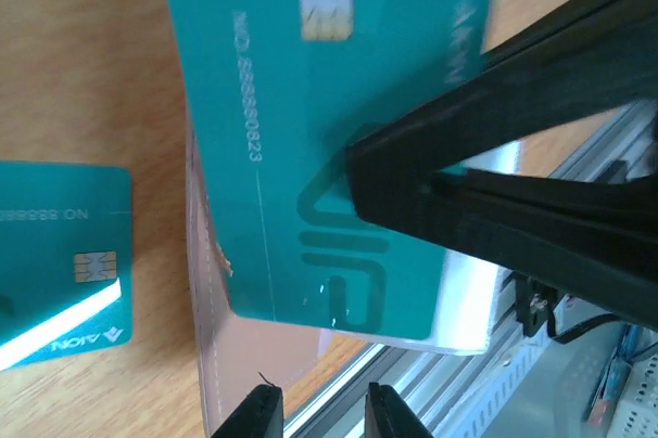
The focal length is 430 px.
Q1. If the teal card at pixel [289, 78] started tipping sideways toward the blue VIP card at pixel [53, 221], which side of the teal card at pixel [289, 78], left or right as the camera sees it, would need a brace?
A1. left

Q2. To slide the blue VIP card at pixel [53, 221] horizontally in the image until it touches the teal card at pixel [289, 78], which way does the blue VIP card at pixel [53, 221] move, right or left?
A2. right

